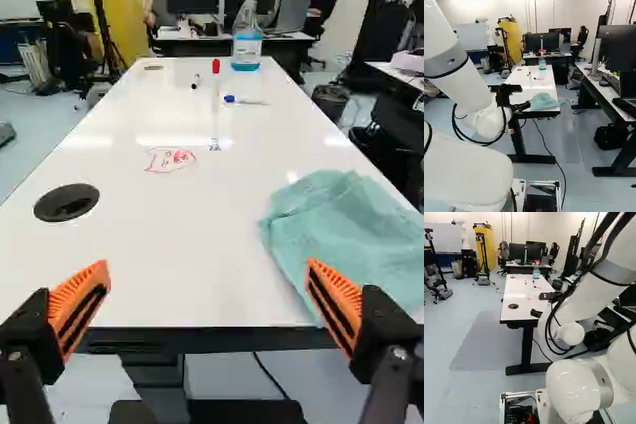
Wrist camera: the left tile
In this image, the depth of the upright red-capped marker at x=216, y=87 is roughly 31 inches.
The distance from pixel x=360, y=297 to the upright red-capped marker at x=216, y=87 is 31 inches.
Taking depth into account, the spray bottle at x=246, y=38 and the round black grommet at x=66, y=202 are 35 inches apart.
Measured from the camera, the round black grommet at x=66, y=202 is 12 inches away.
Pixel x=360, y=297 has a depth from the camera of 5 inches.
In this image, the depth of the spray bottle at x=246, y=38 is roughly 34 inches.
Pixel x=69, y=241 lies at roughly 10 inches from the camera.
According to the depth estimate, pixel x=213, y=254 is 10 inches from the camera.
